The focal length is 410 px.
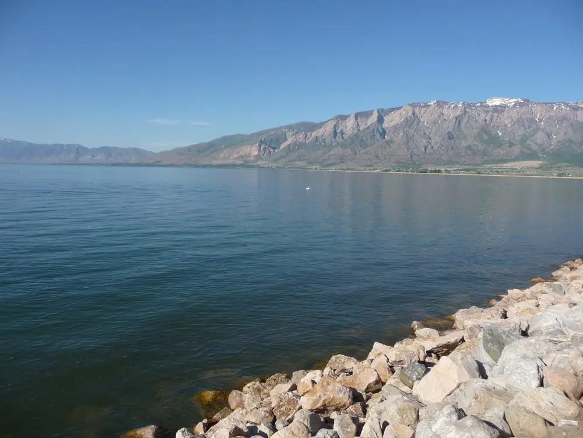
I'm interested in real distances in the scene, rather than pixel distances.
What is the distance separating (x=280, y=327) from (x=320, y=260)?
15.8 metres

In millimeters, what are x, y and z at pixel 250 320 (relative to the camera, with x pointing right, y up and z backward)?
(-2454, -6039, -24750)

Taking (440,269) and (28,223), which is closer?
(440,269)

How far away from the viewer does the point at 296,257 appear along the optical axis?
4003 centimetres

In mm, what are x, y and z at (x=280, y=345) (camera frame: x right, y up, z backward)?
(-564, -6599, -21672)

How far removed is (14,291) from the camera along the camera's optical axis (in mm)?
27859

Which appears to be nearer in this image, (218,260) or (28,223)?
(218,260)

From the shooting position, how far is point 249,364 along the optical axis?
64.8 feet

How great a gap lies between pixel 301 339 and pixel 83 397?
10.7 m

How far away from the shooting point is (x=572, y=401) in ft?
33.8

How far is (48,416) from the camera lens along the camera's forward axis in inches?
619

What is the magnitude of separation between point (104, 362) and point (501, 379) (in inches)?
661

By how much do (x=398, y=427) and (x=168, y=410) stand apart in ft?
31.0

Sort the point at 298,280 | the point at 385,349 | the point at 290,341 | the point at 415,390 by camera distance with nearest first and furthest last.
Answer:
the point at 415,390
the point at 385,349
the point at 290,341
the point at 298,280

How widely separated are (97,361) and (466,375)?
16.1m

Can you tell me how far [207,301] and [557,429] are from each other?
21.3m

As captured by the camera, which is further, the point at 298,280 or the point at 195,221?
the point at 195,221

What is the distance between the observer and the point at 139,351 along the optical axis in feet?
67.8

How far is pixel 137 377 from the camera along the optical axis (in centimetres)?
1839

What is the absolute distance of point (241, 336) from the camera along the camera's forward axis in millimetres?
22531

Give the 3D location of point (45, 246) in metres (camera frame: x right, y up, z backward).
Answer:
(-24.19, -2.67, -40.81)

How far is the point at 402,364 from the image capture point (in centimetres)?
1683

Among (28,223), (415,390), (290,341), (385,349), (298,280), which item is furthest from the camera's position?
(28,223)
